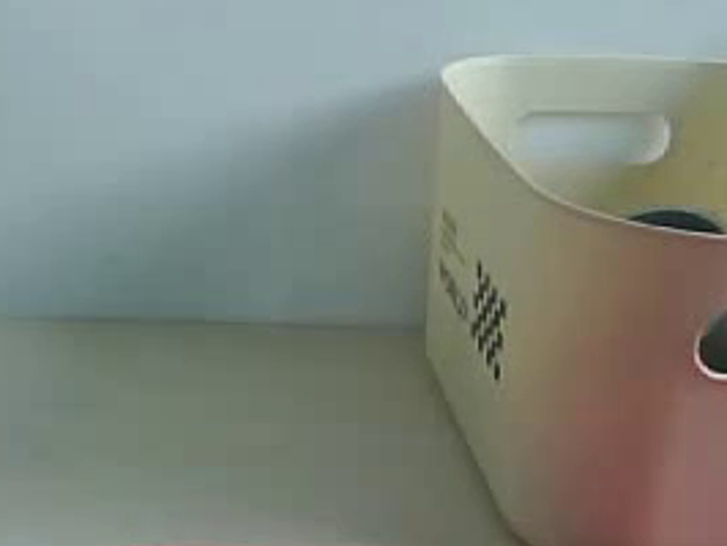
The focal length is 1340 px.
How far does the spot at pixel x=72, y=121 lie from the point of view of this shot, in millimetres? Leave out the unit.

656

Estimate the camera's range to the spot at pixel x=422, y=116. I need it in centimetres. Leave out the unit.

67.9

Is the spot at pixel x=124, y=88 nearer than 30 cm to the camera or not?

No.

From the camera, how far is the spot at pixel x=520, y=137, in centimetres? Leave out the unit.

69.5

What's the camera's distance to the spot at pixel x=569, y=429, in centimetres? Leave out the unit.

50.8

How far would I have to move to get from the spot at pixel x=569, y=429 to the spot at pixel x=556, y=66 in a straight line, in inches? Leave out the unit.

9.0

